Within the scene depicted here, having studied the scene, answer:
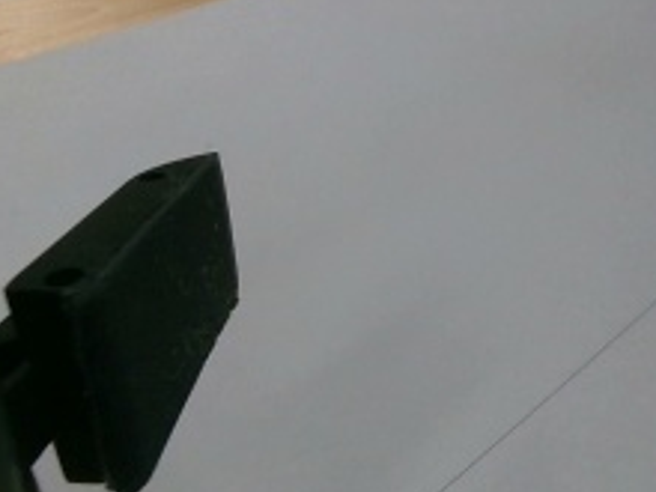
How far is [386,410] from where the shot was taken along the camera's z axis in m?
0.231

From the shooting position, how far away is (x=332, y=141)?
1.058 ft

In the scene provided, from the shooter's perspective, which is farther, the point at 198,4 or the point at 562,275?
the point at 198,4

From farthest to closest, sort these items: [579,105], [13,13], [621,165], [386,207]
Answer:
1. [13,13]
2. [579,105]
3. [621,165]
4. [386,207]

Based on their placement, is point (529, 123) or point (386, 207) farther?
point (529, 123)

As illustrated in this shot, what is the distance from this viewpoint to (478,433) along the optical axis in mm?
225

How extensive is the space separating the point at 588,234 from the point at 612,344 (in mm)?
60

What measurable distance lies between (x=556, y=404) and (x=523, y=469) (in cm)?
3.0

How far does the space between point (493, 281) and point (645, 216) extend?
93mm

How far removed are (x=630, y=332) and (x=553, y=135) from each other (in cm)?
12.4

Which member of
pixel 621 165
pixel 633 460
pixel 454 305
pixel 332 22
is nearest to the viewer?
pixel 633 460

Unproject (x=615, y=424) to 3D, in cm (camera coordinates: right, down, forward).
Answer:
(10.6, 6.7, 22.5)

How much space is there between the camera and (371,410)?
231 mm

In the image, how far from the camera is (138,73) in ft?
1.156

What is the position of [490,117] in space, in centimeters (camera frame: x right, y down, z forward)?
(8.7, -6.9, 33.8)

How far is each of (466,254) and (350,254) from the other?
5.0cm

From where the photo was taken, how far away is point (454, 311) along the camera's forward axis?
259mm

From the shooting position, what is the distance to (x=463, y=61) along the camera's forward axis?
1.213ft

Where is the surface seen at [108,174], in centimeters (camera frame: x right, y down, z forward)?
(-9.3, -3.1, 30.5)

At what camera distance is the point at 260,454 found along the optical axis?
221 mm

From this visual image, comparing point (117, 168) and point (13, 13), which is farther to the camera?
point (13, 13)

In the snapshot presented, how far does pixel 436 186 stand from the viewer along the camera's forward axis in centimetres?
30.5

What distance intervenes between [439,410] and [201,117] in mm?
187
